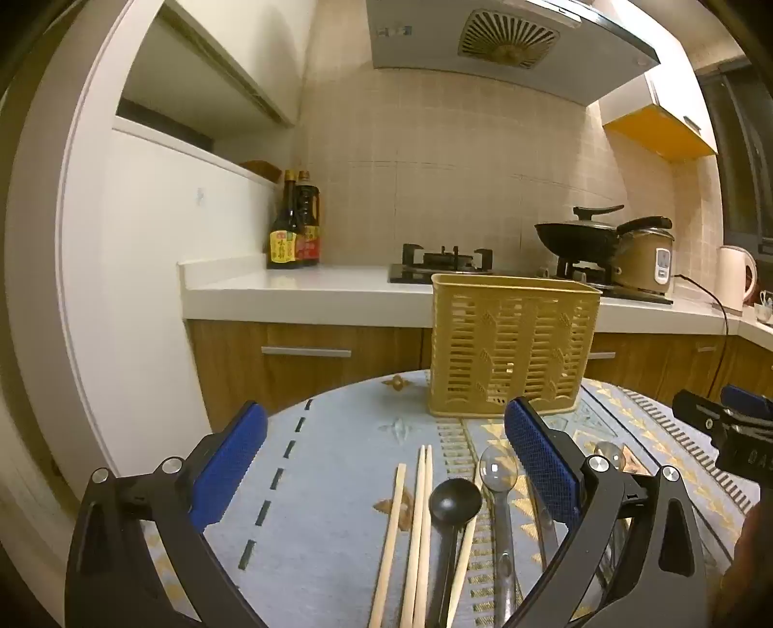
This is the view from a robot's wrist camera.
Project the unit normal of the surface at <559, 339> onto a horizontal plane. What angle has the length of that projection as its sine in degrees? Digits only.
88
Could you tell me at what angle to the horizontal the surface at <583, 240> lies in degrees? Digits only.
50
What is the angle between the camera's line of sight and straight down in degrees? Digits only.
75
